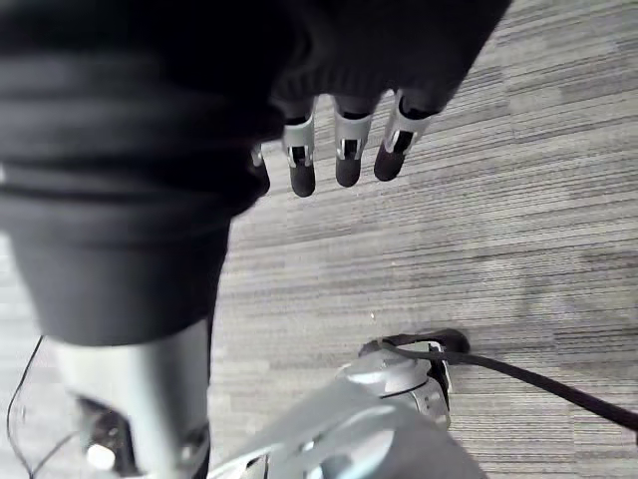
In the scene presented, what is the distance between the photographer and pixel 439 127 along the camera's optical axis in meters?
0.526

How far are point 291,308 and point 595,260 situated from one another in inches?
19.11

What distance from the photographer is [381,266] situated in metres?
0.532

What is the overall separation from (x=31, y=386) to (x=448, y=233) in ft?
3.395

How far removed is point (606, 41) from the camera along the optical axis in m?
0.463

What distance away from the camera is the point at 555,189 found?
0.463 m

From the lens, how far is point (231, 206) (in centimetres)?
6.2

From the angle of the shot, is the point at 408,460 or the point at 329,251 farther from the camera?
the point at 329,251

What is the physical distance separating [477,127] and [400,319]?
34.9cm

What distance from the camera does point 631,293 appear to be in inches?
16.58

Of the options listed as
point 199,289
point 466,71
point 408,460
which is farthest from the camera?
point 408,460

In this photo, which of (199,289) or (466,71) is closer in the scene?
(199,289)

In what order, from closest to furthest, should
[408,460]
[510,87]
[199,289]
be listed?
[199,289] < [408,460] < [510,87]

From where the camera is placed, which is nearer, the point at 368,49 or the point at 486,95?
the point at 368,49

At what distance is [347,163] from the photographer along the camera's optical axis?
178 mm

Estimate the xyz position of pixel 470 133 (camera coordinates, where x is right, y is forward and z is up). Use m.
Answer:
(0.269, 0.509, 0.197)

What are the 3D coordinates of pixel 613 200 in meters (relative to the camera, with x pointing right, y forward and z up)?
(0.449, 0.440, 0.074)

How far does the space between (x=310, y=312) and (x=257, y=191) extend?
20.18 inches

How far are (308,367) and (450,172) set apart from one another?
425 millimetres

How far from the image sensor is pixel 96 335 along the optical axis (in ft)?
0.185

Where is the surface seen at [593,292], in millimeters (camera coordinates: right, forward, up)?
(413, 435, -62)

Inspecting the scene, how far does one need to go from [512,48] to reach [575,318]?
0.448m

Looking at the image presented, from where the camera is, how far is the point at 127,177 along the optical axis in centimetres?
4.6
